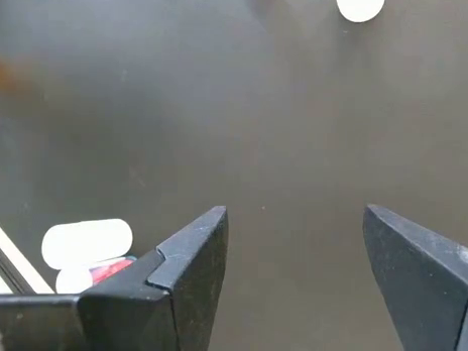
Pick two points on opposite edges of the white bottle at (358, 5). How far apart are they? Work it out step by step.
True size: about 3.3 cm
Opposite edges: (337, 5), (382, 5)
Size in pixels = 382 - 337 = 45 px
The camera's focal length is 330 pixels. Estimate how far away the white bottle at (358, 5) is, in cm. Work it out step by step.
Distance from the camera = focal length * true size / size in pixels = 330 * 3.3 / 45 = 24.2 cm
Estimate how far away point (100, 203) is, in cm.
30.6
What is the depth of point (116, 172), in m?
0.303
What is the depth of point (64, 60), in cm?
33.6
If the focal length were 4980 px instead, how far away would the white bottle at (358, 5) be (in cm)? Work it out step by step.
Distance from the camera = focal length * true size / size in pixels = 4980 * 3.3 / 45 = 365.2 cm
